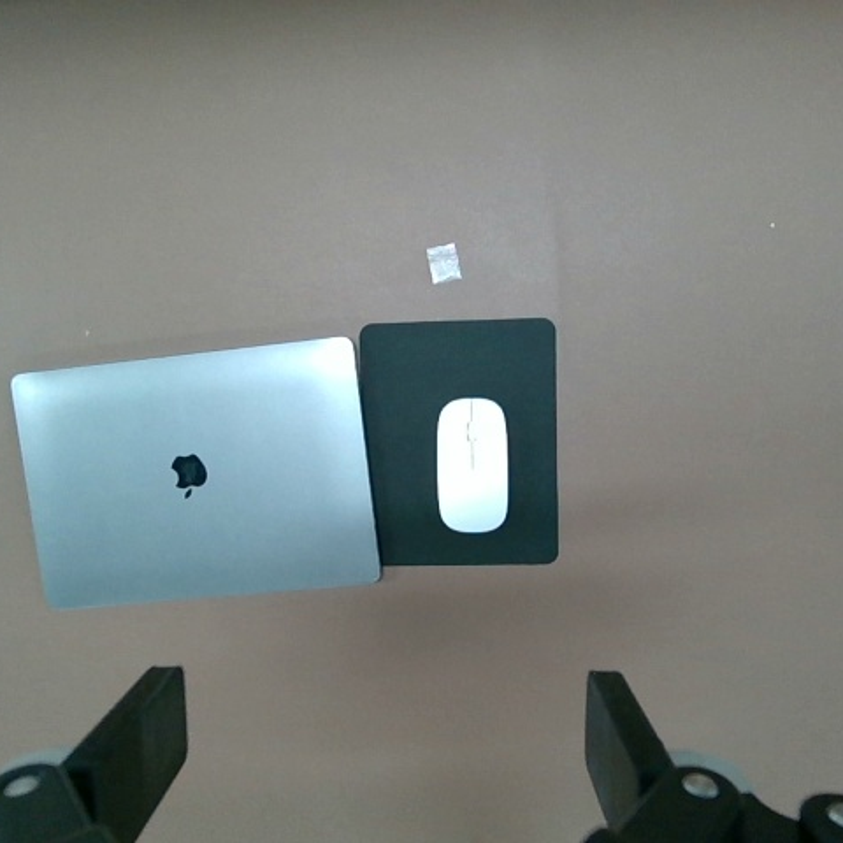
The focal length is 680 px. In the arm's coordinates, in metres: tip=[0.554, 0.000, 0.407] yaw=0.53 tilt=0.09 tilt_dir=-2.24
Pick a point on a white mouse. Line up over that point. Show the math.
White mouse: pixel (469, 422)
Spot straight below the gripper: (458, 446)
Offset right in the picture ≈ 0.009 m
Offset up in the picture ≈ 0.020 m
Picture right, in the arm's axes = (cos(yaw), sin(yaw)) = (cos(0.53), sin(0.53)) = (0.863, 0.506)
Picture up, in the arm's axes = (-sin(yaw), cos(yaw)) = (-0.506, 0.863)
Move = offset right × picture right + offset up × picture up = 0.009 × (0.863, 0.506) + 0.020 × (-0.506, 0.863) = (-0.002, 0.022) m
New position = tip + move = (0.554, 0.000) + (-0.002, 0.022) = (0.552, 0.022) m
Length of the move = √((-0.002)² + 0.022²) = 0.022 m
Lined up to begin with (within 0.02 m)? 0.022 ≥ 0.02, so no
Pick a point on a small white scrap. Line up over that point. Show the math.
Small white scrap: pixel (443, 255)
Spot straight below the gripper: (458, 446)
Offset right in the picture ≈ -0.011 m
Offset up in the picture ≈ 0.156 m
Picture right, in the arm's axes = (cos(yaw), sin(yaw)) = (cos(0.53), sin(0.53)) = (0.863, 0.506)
Picture up, in the arm's axes = (-sin(yaw), cos(yaw)) = (-0.506, 0.863)
Move = offset right × picture right + offset up × picture up = -0.011 × (0.863, 0.506) + 0.156 × (-0.506, 0.863) = (-0.088, 0.129) m
New position = tip + move = (0.554, 0.000) + (-0.088, 0.129) = (0.466, 0.129) m
Length of the move = √((-0.088)² + 0.129²) = 0.156 m
Lined up to begin with (within 0.02 m)? 0.156 ≥ 0.02, so no
